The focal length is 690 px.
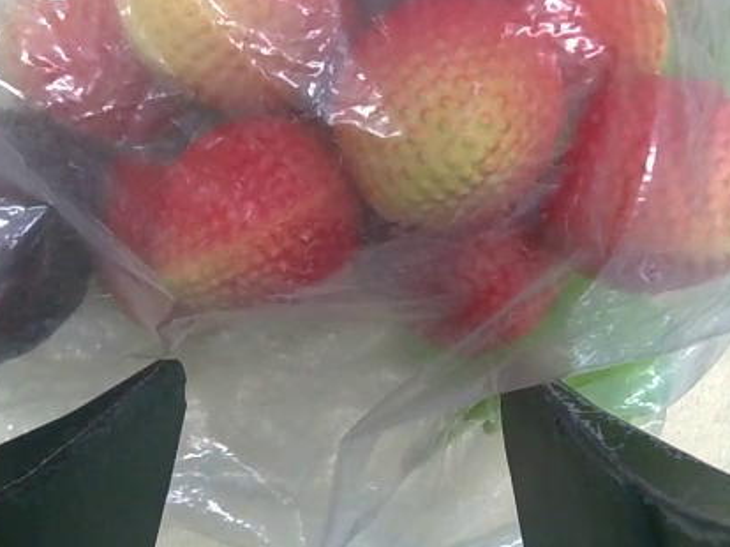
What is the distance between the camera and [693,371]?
22.1 cm

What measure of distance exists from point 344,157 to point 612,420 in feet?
0.269

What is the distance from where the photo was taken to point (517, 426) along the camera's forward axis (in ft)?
0.439

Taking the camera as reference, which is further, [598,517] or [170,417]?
[170,417]

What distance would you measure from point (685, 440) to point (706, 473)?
17.0cm

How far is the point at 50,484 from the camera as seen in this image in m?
0.087

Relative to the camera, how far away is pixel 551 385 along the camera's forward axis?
124 mm

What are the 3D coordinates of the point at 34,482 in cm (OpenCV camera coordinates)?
(-4.0, 2.5, 8.4)

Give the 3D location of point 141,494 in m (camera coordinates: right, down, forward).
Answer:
(-0.039, 0.039, 0.121)

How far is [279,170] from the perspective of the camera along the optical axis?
15.6 cm

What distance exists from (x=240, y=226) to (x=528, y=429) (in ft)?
0.248

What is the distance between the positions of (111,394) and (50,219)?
64mm

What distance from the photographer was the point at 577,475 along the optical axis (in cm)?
9.5

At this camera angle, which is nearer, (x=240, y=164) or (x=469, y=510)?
(x=240, y=164)

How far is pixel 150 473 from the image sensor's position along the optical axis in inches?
4.99

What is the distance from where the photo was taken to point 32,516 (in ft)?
0.272
